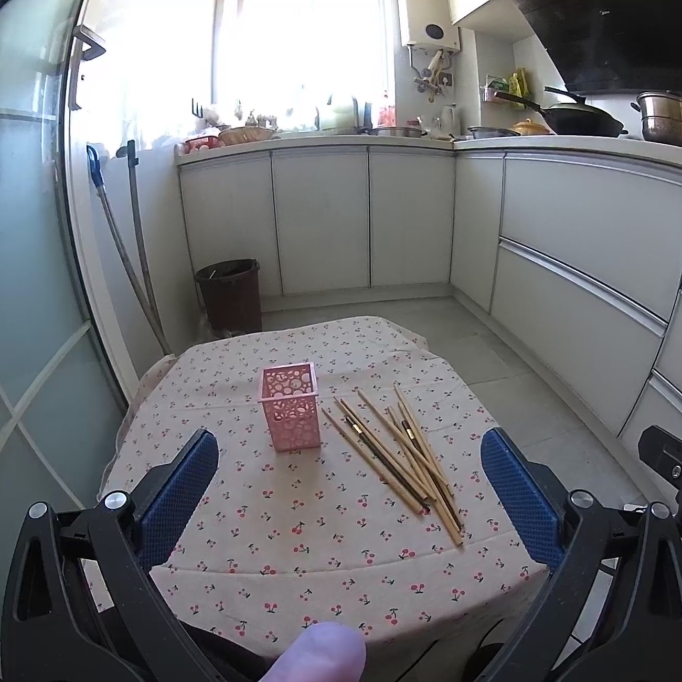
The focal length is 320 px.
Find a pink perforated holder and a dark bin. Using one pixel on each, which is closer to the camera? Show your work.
Pink perforated holder: at (294, 422), depth: about 42.1 cm
Dark bin: at (227, 283), depth: about 108.8 cm
Depths: 42.1 < 108.8
Answer: pink perforated holder
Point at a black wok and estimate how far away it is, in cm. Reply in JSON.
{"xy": [577, 117], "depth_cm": 69.8}
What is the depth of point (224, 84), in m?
1.402
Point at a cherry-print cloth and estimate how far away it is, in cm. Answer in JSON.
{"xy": [294, 541], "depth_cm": 31.7}
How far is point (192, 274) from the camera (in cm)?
129.5
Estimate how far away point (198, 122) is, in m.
1.273
